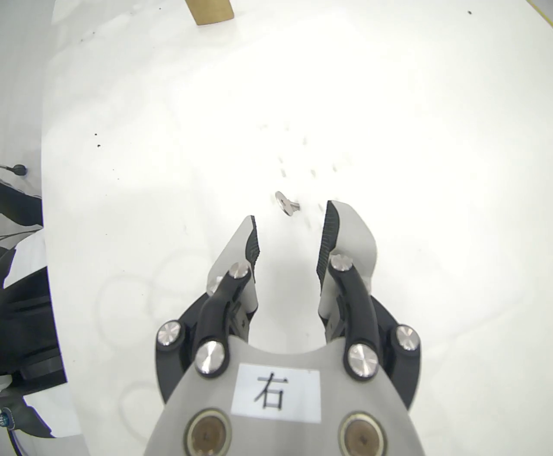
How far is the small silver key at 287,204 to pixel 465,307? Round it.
14 cm.
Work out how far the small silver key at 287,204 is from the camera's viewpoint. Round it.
17 cm.
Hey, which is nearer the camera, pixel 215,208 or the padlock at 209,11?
Pixel 215,208.
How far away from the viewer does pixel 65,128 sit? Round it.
23 cm.
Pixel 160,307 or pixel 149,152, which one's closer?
Pixel 160,307.
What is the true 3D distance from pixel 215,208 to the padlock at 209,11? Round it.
22 cm.
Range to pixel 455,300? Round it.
14 cm.
